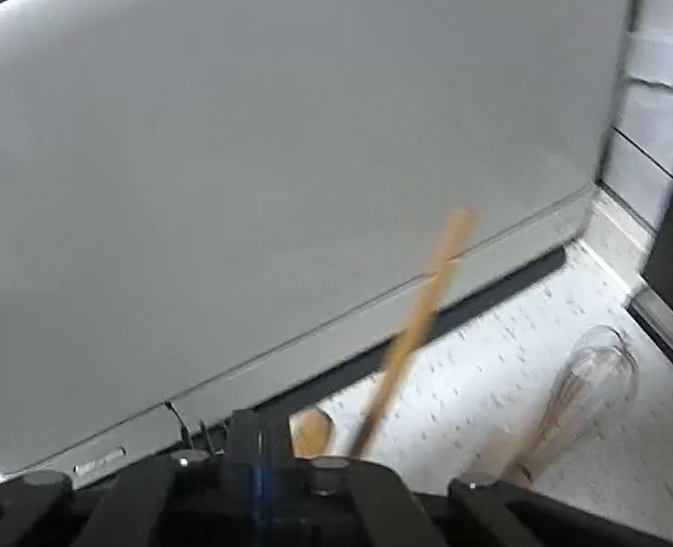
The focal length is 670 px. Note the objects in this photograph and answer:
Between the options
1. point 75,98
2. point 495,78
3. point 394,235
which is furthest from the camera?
point 394,235

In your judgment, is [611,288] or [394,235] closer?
[394,235]

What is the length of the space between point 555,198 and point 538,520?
320mm

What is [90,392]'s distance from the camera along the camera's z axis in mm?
308

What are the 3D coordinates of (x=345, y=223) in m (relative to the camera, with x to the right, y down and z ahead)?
(0.004, -0.022, 0.310)

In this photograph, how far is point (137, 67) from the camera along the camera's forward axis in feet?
0.64

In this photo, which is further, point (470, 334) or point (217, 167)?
point (470, 334)

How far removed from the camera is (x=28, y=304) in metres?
0.24

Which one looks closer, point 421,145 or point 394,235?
point 421,145

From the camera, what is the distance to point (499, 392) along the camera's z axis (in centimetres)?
37.6

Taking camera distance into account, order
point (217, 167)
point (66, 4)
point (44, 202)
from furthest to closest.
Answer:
point (217, 167) > point (44, 202) > point (66, 4)

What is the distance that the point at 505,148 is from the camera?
325mm

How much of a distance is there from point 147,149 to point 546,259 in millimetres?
288

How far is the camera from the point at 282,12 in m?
0.21

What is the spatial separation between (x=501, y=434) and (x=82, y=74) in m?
0.28

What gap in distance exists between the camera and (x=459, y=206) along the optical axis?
1.111ft

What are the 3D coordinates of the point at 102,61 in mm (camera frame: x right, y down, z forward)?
(-68, -63, 186)

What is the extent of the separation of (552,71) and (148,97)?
0.624 feet

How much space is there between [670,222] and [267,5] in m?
0.21

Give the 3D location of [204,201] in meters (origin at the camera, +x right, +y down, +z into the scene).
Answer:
(-0.050, -0.027, 0.255)

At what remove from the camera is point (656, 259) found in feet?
1.02

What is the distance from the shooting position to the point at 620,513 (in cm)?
32.4

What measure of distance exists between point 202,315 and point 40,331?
2.99 inches
